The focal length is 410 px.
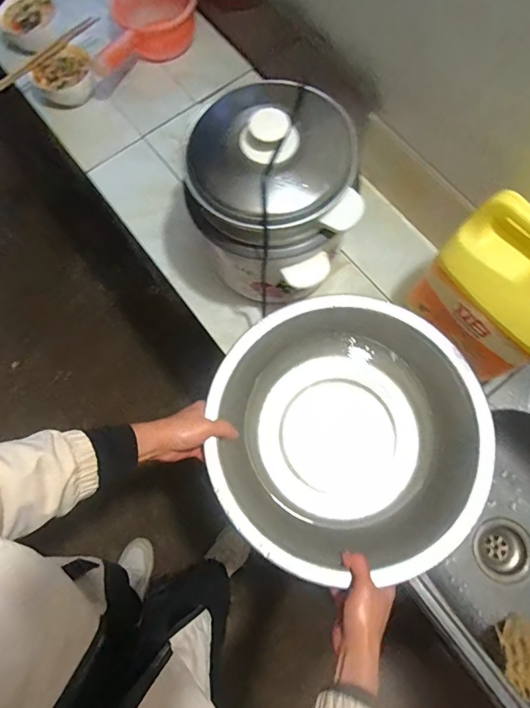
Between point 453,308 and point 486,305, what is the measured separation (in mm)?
52

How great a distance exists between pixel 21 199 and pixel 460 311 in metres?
1.45

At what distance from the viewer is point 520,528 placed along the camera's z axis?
2.544 feet

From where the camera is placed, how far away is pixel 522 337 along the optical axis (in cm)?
52.2

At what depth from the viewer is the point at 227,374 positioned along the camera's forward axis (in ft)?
1.99

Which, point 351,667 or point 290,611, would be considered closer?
point 351,667

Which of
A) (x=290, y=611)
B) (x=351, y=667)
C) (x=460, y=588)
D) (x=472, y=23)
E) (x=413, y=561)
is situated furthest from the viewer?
(x=290, y=611)

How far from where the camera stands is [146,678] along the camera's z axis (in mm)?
275

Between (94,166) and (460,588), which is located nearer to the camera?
(460,588)

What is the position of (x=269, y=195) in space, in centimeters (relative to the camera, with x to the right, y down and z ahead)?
(0.5, -18.8, 49.3)

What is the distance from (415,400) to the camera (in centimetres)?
64.2

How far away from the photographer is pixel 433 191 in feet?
2.44

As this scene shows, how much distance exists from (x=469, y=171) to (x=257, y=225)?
0.45 meters

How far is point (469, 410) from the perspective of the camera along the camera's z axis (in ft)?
1.92

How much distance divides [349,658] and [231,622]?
771mm

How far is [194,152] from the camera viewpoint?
1.765 feet

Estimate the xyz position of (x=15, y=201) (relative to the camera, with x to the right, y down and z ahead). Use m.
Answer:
(-0.843, -0.514, 1.401)

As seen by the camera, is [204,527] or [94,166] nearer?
[94,166]

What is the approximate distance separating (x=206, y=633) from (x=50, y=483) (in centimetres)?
28.5

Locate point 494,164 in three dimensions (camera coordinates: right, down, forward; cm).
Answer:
(38.4, -31.7, 69.4)

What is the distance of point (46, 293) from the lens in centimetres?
151.2

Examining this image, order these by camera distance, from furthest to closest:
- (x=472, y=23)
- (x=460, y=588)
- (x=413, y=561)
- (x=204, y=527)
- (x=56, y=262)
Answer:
(x=56, y=262) > (x=204, y=527) > (x=460, y=588) > (x=472, y=23) > (x=413, y=561)

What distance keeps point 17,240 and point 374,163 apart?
129.2 cm
